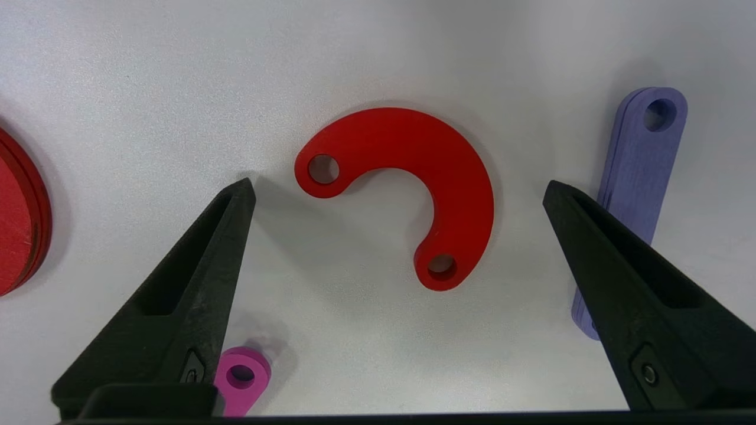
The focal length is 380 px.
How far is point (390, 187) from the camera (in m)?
0.128
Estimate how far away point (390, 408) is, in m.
0.152
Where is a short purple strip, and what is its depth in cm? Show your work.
Pixel: (635, 201)
Edge pixels: (608, 150), (671, 169)
Size in the image = sqrt((671 - 608)**2 + (169 - 150)**2) = 66 px
True size ~ 2.0 cm
Distance from the camera = focal length * true size / size in the image = 380 * 2.0 / 66 = 11.5 cm
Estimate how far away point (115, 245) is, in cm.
13.0
